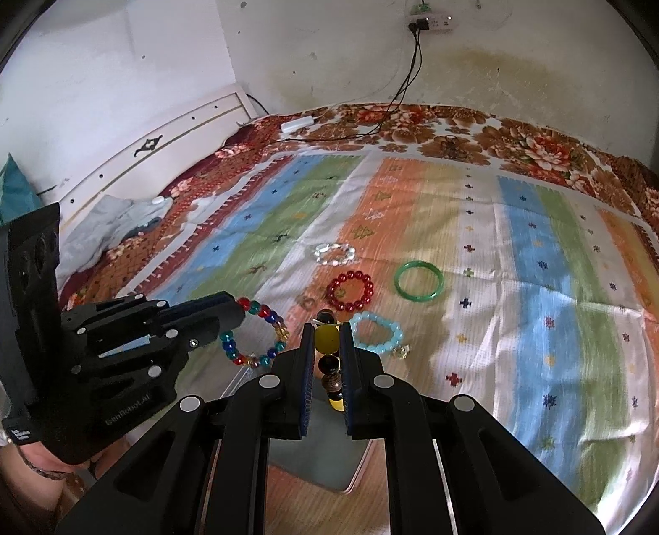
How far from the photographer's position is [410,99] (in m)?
0.835

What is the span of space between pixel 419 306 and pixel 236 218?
1.465ft

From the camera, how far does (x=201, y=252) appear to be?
0.495 metres

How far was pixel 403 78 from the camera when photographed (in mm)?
780

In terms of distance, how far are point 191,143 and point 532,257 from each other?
3.989 feet

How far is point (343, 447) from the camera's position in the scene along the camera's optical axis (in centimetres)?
21.4

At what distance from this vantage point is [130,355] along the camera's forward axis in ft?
0.296

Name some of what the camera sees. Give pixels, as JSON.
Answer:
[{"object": "whole pale blue bracelet", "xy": [376, 332]}]

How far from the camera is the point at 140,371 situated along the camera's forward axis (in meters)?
0.085

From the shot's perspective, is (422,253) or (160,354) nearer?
(160,354)

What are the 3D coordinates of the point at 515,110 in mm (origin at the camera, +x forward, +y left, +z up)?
(644, -700, 596)

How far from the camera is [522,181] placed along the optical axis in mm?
521

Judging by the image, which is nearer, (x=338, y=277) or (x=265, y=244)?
(x=338, y=277)

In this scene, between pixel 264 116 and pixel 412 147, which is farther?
pixel 264 116

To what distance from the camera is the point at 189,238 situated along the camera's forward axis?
548 mm

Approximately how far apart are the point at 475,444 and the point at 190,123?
1.264 m

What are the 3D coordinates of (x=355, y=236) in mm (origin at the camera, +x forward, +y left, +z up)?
(455, -47, 55)

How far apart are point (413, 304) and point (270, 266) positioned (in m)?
0.237
